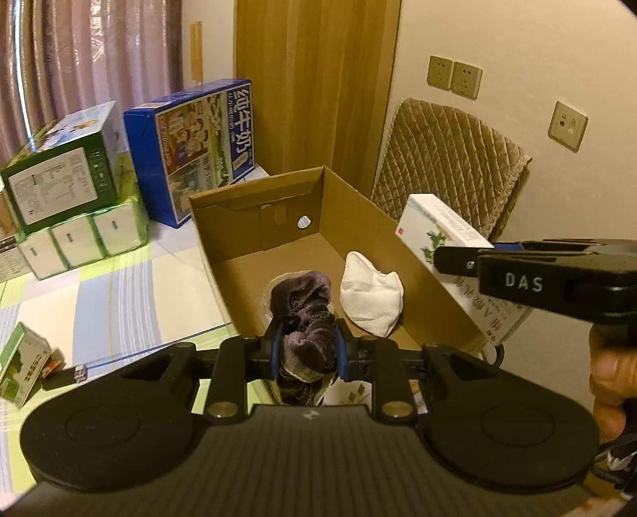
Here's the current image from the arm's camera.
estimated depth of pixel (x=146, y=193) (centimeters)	49
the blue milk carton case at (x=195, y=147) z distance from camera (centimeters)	49
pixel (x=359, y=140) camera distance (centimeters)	91
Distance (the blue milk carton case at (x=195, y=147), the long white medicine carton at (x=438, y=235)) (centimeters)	46
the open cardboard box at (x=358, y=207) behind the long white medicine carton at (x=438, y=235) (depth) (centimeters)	20
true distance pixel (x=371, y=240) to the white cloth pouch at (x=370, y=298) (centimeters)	8
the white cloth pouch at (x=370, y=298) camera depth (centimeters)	36
